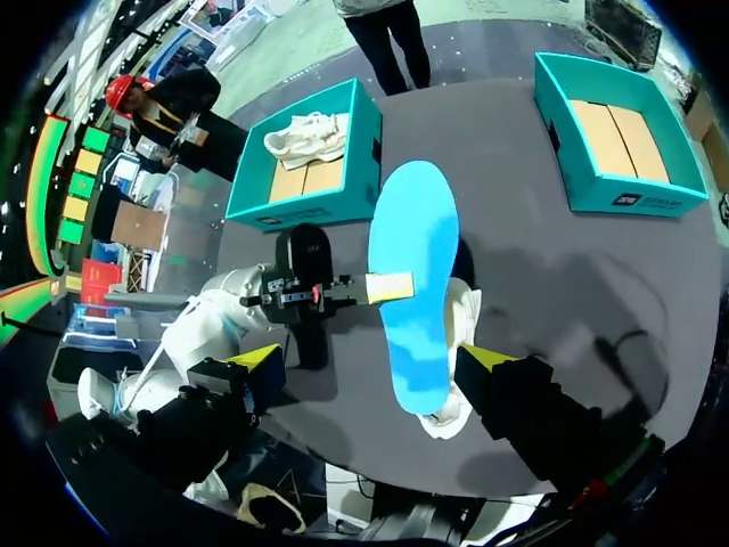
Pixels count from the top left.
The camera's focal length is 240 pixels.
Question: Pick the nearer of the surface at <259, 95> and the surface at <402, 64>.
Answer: The surface at <402, 64> is closer.

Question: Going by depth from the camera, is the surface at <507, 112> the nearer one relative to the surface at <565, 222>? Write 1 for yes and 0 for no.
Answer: 0

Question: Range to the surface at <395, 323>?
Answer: Close to 22.0 cm.

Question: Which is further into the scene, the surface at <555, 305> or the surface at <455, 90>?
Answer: The more distant is the surface at <455, 90>.

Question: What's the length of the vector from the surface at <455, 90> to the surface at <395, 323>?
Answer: ~57.4 cm

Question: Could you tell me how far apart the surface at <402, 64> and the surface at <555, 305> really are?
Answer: Straight line: 203.1 cm.

